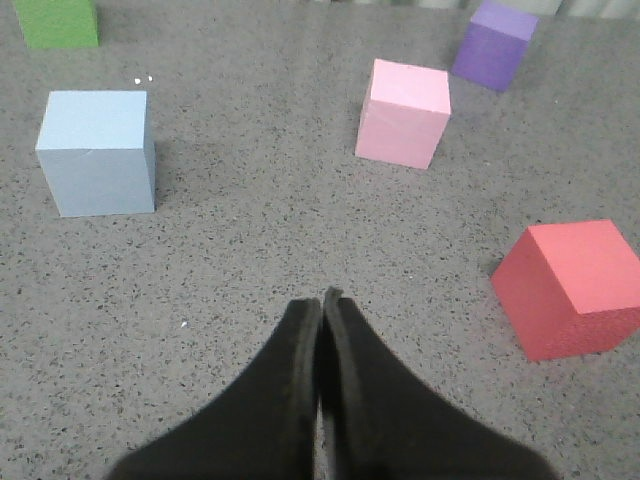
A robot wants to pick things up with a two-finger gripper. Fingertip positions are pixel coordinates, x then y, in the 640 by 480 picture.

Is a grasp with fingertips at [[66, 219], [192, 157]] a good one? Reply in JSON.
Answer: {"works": false, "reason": "slips"}

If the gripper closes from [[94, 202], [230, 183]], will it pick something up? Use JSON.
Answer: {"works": false, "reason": "slips"}

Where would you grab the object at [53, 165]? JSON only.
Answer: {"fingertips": [[34, 177], [162, 127]]}

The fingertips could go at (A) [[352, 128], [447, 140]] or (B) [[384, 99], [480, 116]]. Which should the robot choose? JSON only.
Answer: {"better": "A", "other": "finger_hits_object"}

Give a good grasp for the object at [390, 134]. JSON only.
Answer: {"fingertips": [[352, 106], [450, 125]]}

